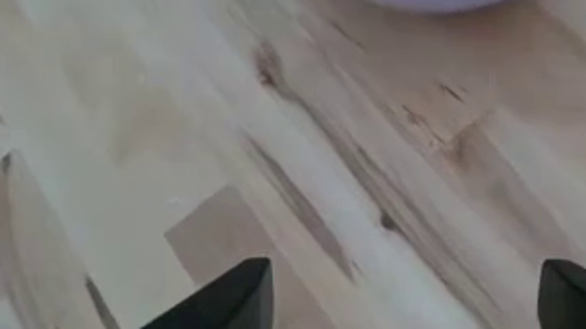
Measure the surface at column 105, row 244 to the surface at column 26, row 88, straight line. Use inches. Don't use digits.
Five inches
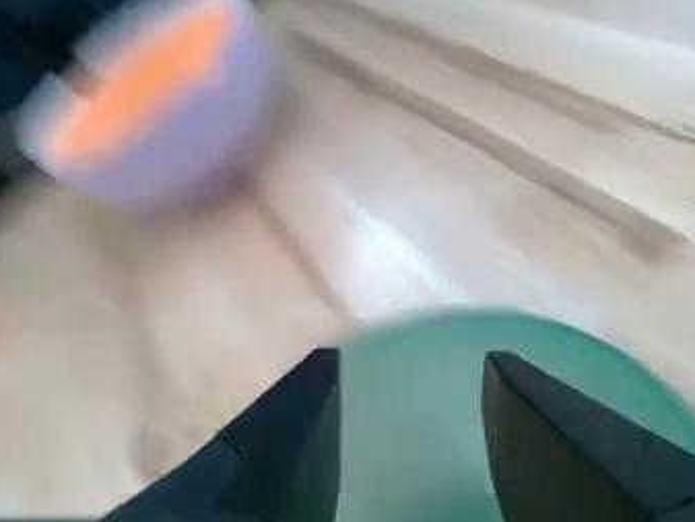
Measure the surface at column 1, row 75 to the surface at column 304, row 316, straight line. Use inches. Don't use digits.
Fifty-seven inches
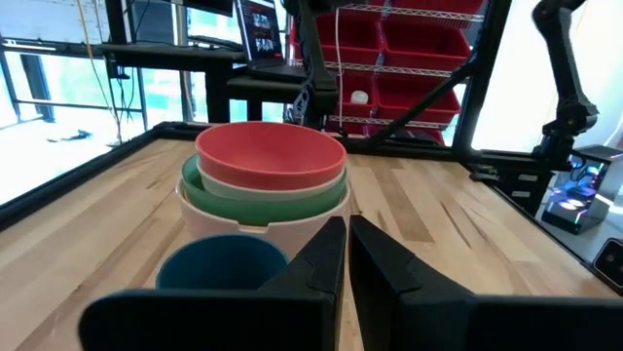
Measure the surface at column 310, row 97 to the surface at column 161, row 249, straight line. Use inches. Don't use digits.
Seventeen inches
